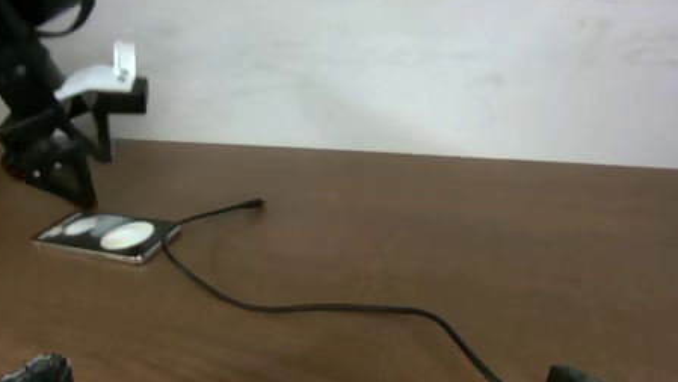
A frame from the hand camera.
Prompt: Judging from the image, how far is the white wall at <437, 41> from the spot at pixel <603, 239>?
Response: 0.285 metres

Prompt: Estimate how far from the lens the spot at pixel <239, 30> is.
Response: It's about 0.670 metres away.

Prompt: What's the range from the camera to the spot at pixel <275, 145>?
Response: The spot at pixel <275, 145> sits about 0.732 metres away.

